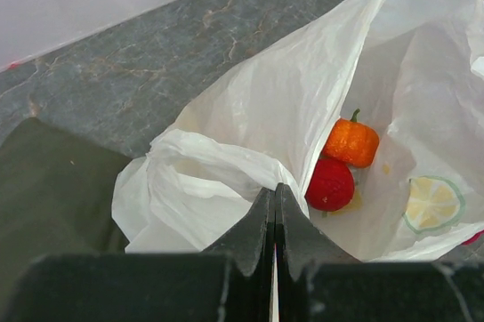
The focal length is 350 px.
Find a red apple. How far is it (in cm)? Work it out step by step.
Position in the image: (330, 184)
Edge pixels: (323, 211), (340, 162)
Apparent size = √((340 − 323)² + (211 − 162)²) = 52 px
Physical size ≈ 6.5 cm
Distance = focal length × physical size ÷ apparent size = 350 × 6.5 ÷ 52 = 43.8 cm
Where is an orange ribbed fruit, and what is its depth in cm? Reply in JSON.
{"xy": [350, 141], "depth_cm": 41.7}
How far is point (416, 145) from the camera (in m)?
0.340
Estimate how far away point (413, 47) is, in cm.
31.8
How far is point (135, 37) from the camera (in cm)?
49.6
